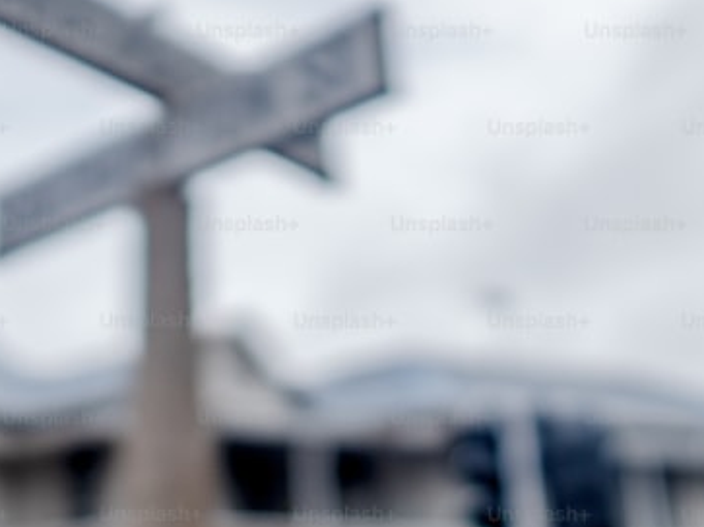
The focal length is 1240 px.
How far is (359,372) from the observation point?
87.3 ft

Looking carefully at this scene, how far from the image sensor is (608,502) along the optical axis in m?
6.21

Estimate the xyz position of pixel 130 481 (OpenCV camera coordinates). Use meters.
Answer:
(-0.68, 0.67, 3.78)

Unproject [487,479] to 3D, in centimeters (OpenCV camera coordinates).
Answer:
(71, 117, 693)

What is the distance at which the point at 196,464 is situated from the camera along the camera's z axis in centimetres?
386

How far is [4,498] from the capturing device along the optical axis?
2160 centimetres

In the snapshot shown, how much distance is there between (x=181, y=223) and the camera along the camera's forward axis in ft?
13.6

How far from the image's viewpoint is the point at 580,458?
6.41m

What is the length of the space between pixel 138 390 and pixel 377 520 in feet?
61.2

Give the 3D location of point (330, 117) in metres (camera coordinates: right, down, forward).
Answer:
(-0.07, -0.45, 3.80)

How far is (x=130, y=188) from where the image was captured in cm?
419

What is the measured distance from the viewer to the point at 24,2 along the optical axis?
3.77 meters

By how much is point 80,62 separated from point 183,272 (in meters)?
0.77

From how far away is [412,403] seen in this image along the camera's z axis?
23.3 m

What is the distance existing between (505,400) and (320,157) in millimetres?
20715
